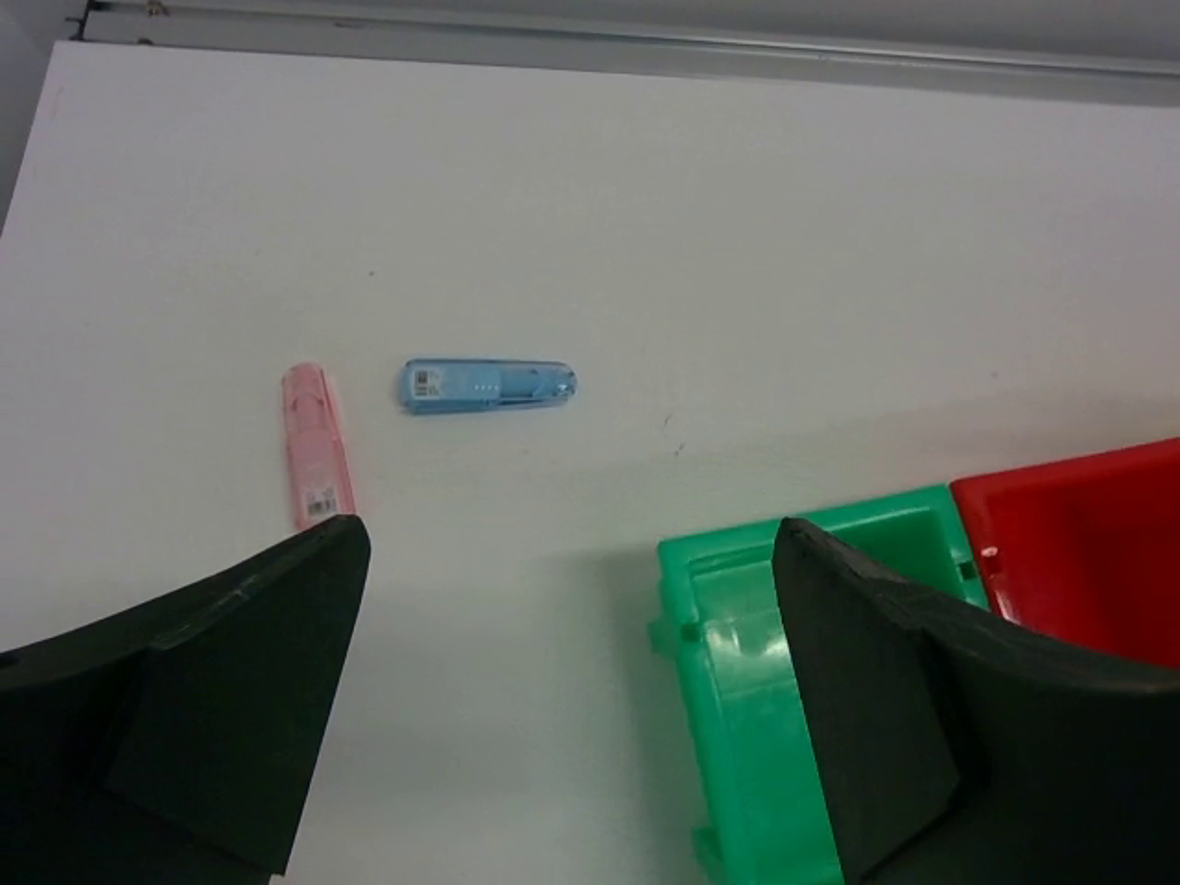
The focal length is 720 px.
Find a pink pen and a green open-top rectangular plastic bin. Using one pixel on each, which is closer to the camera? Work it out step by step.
Pink pen: at (321, 489), depth ≈ 33.0 cm
Green open-top rectangular plastic bin: at (767, 834), depth ≈ 29.3 cm
Comparison: 29.3 < 33.0
Answer: green open-top rectangular plastic bin
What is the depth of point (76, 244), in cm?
37.1
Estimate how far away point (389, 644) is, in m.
0.325
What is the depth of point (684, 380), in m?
0.369
